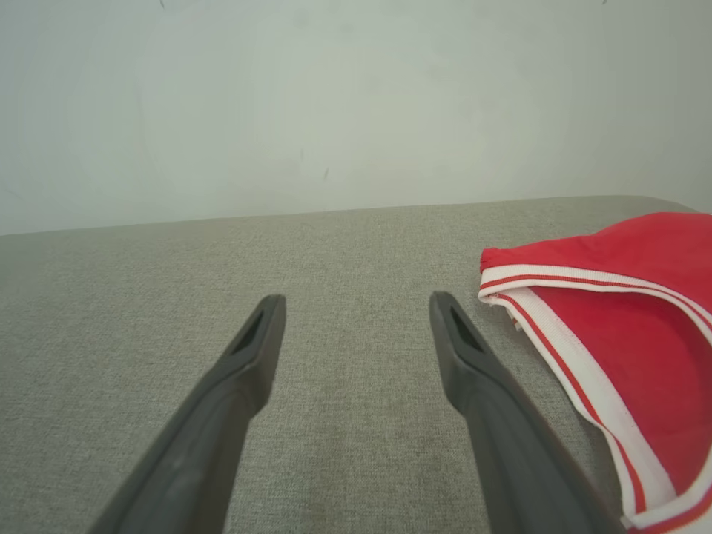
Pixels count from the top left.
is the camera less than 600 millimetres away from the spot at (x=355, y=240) Yes
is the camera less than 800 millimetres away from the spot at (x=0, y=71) Yes
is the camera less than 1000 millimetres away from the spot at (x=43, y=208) Yes
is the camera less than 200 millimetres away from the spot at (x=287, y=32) No
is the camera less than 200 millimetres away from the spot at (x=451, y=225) No
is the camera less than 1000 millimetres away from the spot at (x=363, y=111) Yes
